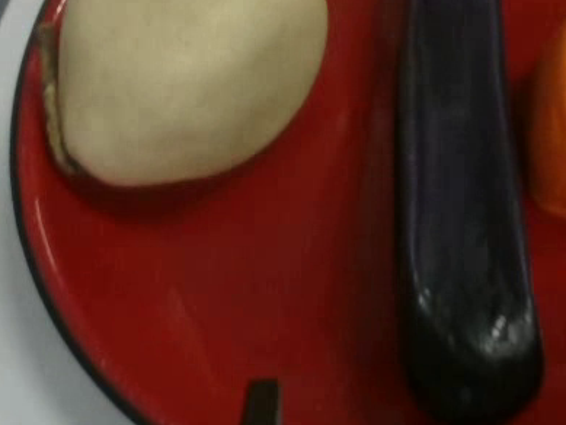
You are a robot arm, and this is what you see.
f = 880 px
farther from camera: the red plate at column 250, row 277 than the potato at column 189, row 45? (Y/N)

Y.

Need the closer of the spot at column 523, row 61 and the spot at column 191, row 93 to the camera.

spot at column 191, row 93

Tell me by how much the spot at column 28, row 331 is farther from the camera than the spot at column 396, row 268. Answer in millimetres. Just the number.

46

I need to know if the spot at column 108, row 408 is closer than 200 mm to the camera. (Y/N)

N.

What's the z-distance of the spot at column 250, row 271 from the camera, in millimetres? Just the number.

282

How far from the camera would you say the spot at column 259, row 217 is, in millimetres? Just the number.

288

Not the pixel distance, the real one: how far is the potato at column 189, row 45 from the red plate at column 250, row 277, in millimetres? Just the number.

78

